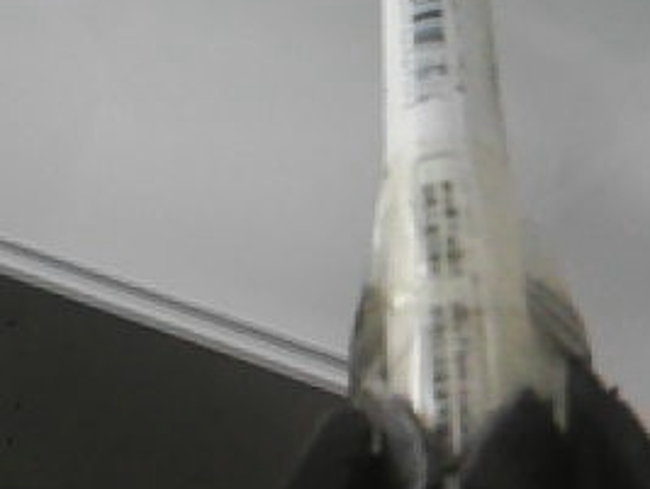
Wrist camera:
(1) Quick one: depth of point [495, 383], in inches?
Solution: Roughly 4.4 in
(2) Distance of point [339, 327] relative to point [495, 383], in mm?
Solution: Roughly 193 mm
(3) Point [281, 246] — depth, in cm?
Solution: Roughly 28.8 cm
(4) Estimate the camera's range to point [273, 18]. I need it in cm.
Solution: Roughly 22.4 cm
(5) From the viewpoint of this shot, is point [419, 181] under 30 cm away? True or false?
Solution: True
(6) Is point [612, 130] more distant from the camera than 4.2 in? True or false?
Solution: True
